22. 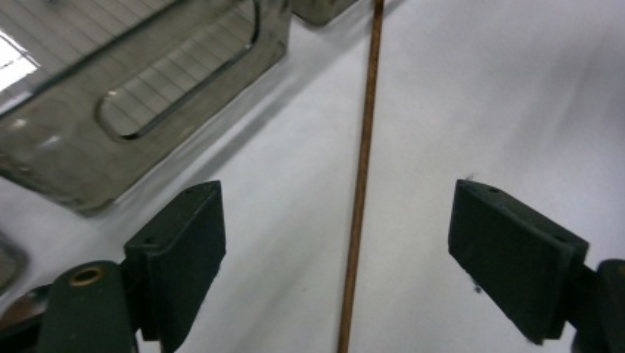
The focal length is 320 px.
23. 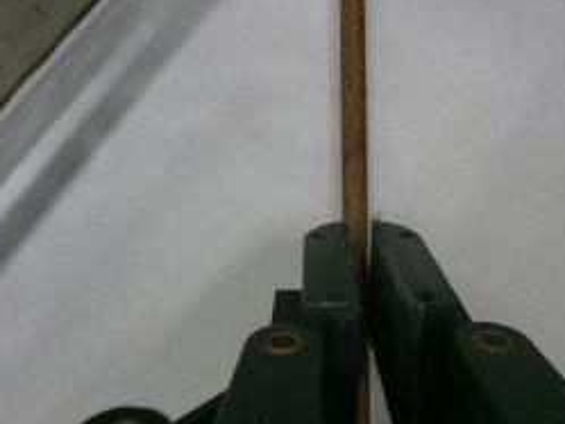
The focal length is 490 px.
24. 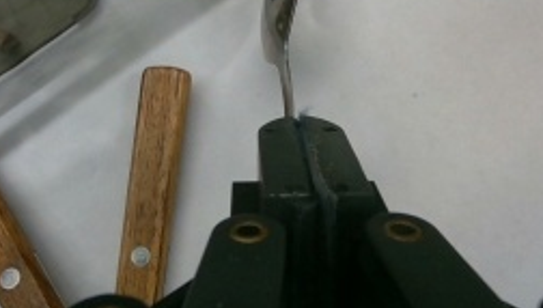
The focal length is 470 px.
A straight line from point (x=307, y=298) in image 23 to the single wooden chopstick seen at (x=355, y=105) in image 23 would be 0.065 m long.
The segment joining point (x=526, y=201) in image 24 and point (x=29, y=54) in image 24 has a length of 0.182 m.
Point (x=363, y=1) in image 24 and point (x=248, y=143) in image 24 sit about 0.071 m from each other.
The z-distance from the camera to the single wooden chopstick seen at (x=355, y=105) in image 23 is 0.124 m.
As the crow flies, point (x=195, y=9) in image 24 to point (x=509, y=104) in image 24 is 0.121 m.
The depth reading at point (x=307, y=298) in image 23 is 0.075 m.
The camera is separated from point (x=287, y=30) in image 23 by 0.131 m.
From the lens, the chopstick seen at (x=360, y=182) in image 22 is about 0.175 m away.
